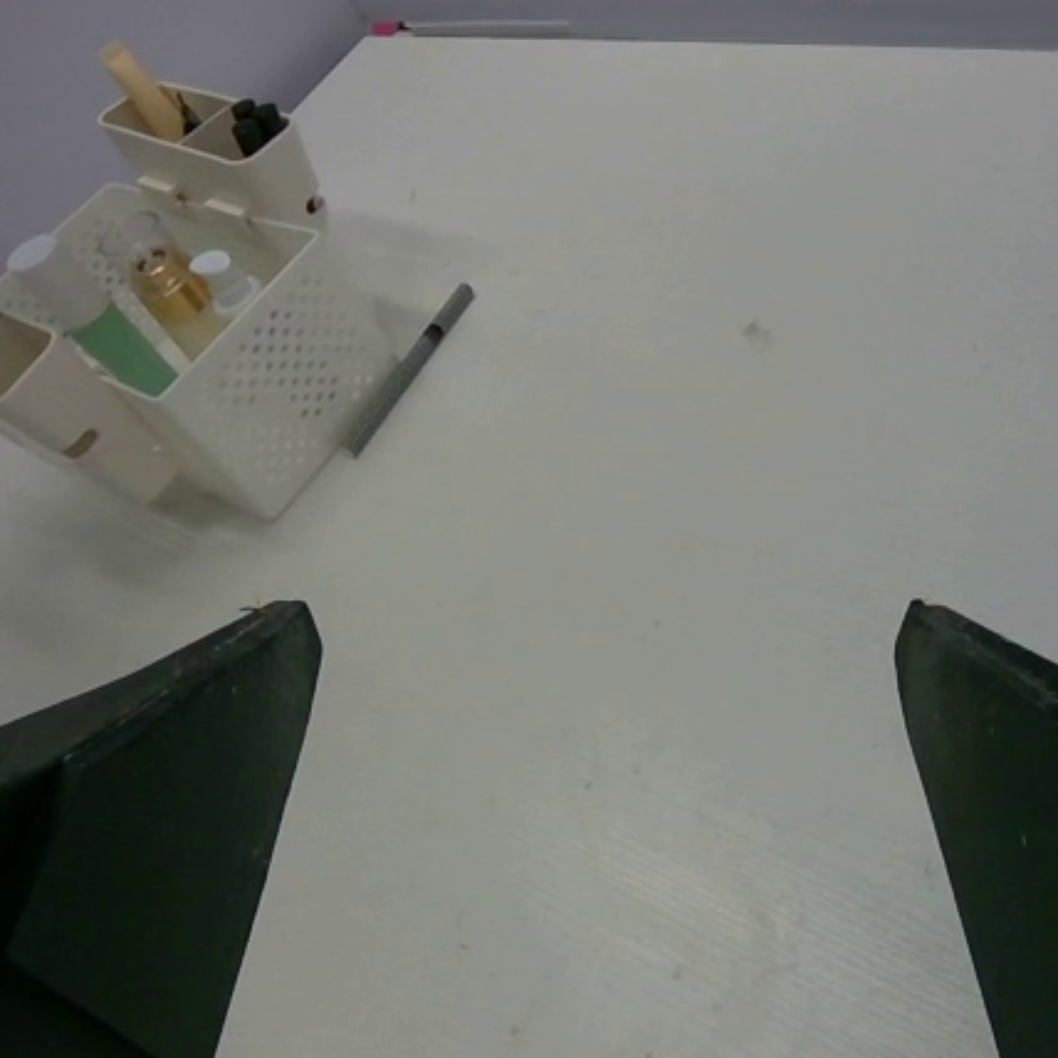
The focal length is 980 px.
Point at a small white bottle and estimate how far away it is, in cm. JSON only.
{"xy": [231, 287], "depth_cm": 48.2}
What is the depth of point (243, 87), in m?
0.784
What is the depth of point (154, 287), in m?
0.509
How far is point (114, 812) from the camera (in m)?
0.091
